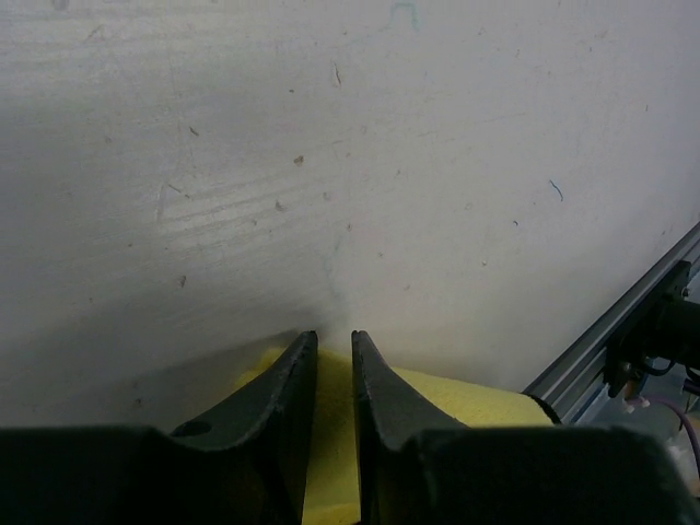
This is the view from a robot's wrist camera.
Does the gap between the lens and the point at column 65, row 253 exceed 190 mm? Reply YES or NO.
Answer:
NO
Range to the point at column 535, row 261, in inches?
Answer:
Approximately 10.0 in
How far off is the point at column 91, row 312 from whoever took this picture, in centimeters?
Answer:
Approximately 10.3 cm
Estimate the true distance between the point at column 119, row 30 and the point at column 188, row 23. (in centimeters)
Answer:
Approximately 1.6 cm
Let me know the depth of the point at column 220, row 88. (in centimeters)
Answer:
Approximately 11.1 cm
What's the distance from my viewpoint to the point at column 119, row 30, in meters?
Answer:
Approximately 0.093 m
